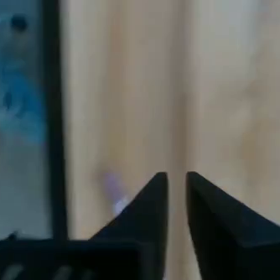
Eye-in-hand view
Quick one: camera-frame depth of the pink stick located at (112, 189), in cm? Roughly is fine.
~20 centimeters
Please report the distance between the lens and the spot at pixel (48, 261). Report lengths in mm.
~36 millimeters
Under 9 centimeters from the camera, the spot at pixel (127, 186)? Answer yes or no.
No
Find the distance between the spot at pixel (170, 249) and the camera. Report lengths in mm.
~197 millimeters
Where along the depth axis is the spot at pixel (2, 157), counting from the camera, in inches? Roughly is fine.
~30 inches
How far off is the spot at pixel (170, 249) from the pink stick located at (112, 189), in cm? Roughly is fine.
~6 centimeters
